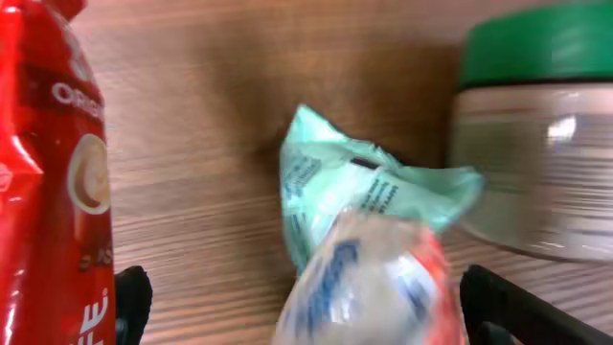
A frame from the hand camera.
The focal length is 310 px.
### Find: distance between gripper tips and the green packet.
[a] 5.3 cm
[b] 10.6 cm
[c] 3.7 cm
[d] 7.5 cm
c

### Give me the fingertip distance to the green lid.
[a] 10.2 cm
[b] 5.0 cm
a

